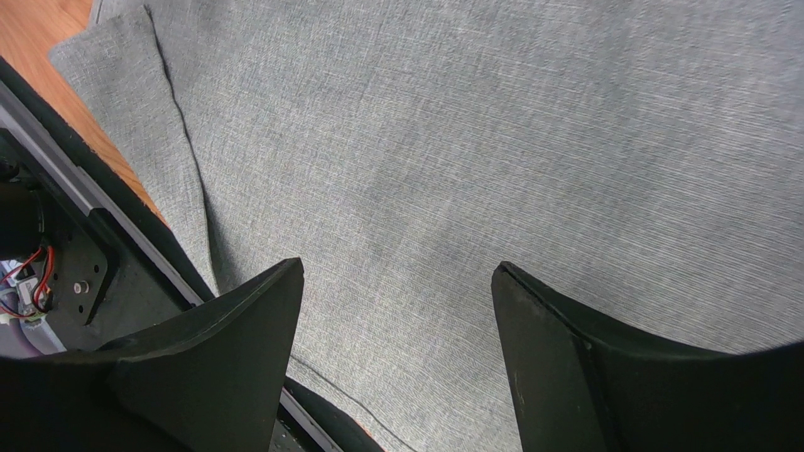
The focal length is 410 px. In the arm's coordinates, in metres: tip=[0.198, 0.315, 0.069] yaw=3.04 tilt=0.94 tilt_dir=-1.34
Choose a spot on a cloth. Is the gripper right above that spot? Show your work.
Cloth: at (409, 142)
Going straight down, the gripper lands at: (441, 258)
Gap right in the image ~ -0.015 m
Gap up in the image ~ 0.058 m
Image right, in the arm's axes = (cos(yaw), sin(yaw)) = (cos(3.04), sin(3.04)) = (-0.995, 0.101)
Image up, in the arm's axes = (-sin(yaw), cos(yaw)) = (-0.101, -0.995)
Move = gap right * image right + gap up * image up = -0.015 * (-0.995, 0.101) + 0.058 * (-0.101, -0.995) = (0.009, -0.059) m
Goal = tip + move = (0.198, 0.315) + (0.009, -0.059) = (0.207, 0.256) m
Length of the move = sqrt(0.009**2 + (-0.059)**2) = 0.060 m
Lined up (within 0.02 m)? 0.060 >= 0.02, so no
